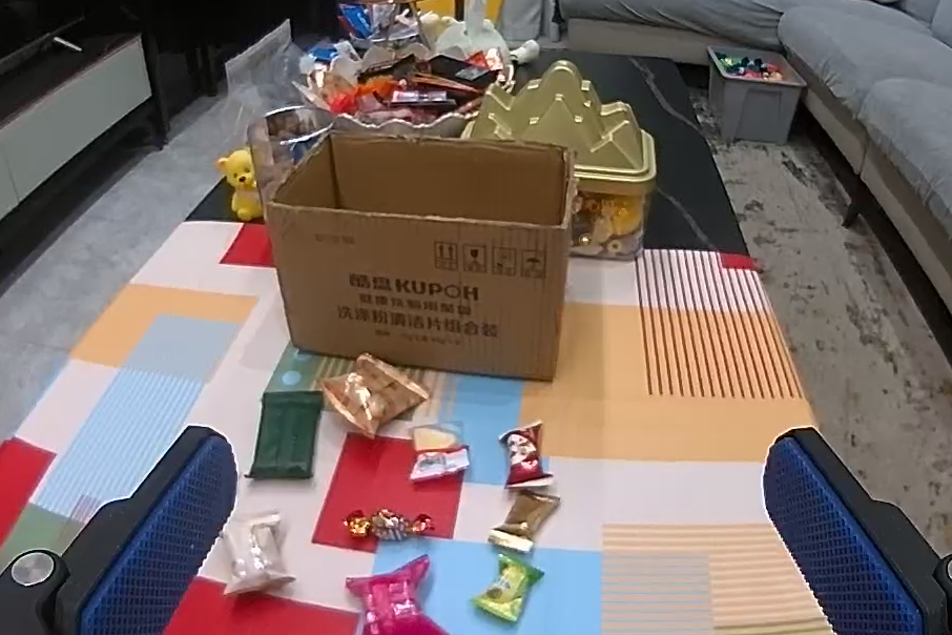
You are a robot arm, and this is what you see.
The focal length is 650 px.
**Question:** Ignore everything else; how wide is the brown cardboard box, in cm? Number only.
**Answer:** 23.1

